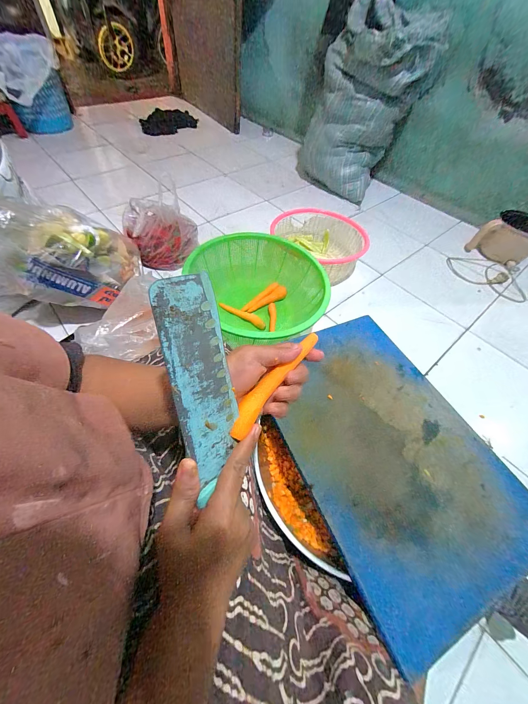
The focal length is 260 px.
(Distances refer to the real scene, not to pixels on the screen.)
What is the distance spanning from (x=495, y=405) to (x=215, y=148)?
66.97 inches

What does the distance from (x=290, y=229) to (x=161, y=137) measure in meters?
1.152

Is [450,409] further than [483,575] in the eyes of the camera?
Yes

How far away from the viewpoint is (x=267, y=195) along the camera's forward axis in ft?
3.865

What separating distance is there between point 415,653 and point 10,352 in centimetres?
52.6

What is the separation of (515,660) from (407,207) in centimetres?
139.0

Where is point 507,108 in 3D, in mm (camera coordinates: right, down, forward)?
(822, -826, 906)

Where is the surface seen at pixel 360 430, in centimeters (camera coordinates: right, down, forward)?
(16.9, 13.9, 46.7)

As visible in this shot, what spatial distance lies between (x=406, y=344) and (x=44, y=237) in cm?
93.7

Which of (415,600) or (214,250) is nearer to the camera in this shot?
(415,600)

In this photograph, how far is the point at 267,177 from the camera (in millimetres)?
1280

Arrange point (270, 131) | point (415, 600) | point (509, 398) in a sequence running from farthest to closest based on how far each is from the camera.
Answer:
1. point (270, 131)
2. point (509, 398)
3. point (415, 600)

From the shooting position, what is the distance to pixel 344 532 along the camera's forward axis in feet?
1.246

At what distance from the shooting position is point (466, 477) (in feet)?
1.441

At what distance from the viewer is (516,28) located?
80.1 centimetres

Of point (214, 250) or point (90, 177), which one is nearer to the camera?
point (214, 250)

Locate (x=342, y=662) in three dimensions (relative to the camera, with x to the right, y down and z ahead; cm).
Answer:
(9.0, 36.0, 30.9)

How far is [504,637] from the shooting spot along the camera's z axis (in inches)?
17.19

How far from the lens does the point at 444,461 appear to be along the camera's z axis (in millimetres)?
450

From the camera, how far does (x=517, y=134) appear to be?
93.9 cm

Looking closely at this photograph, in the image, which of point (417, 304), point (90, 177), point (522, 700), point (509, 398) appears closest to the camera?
point (522, 700)

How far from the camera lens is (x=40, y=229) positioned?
53.4 centimetres

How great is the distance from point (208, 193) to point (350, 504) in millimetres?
1274
